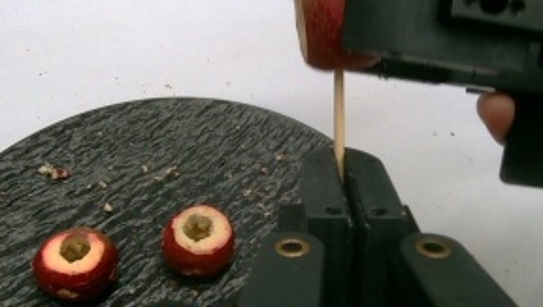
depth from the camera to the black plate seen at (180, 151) Around 22.7 centimetres.
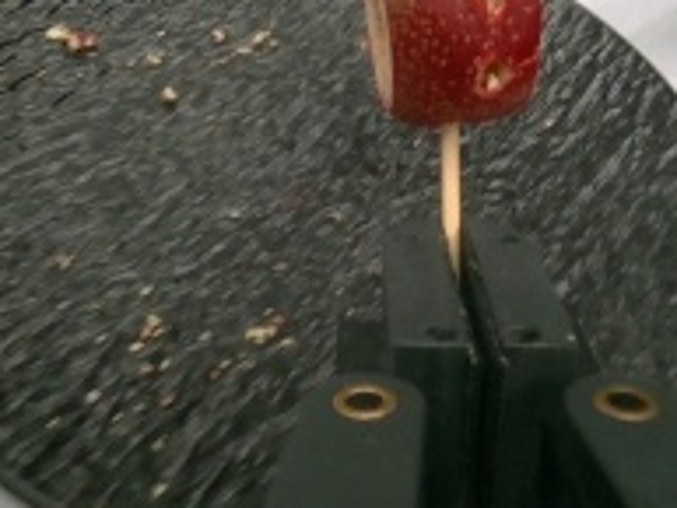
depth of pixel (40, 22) Around 21.1 centimetres.
